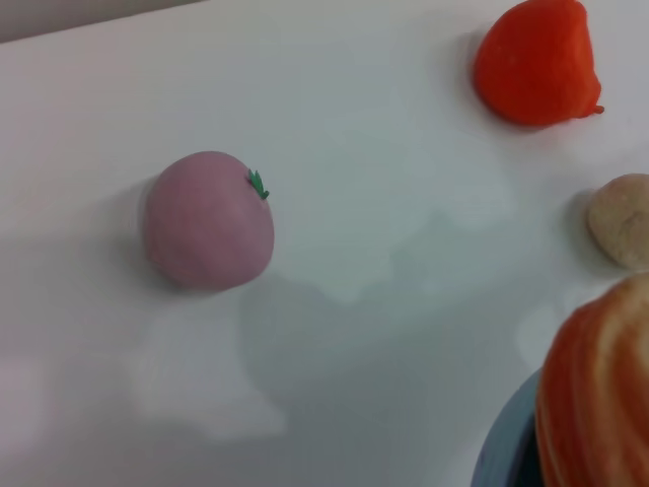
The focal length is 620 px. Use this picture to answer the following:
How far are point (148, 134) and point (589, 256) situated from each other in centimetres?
27.0

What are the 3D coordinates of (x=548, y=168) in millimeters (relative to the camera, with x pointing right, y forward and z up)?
(150, 405, 50)

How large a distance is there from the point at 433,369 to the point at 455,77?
20.5cm

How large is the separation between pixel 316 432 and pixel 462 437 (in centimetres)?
7.5

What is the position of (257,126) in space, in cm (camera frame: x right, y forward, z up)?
(-3.4, 34.5, 6.7)

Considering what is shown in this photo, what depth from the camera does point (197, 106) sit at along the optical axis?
33.8 centimetres

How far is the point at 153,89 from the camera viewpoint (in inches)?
13.13

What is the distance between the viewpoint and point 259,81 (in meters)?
0.359

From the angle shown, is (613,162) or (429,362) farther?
(613,162)

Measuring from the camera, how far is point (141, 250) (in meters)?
0.292

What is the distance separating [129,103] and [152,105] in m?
0.012

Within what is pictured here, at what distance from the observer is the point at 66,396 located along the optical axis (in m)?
0.255

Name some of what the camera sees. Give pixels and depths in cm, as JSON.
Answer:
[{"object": "green stem", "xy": [258, 185], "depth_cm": 28.3}, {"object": "orange-red toy fruit", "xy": [535, 61], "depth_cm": 37.7}]

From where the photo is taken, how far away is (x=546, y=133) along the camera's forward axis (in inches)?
16.51

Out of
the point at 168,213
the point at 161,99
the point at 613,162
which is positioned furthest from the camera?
the point at 613,162

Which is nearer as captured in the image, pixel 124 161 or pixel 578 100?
pixel 124 161

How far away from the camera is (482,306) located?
1.118 ft

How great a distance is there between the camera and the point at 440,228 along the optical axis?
13.98 inches
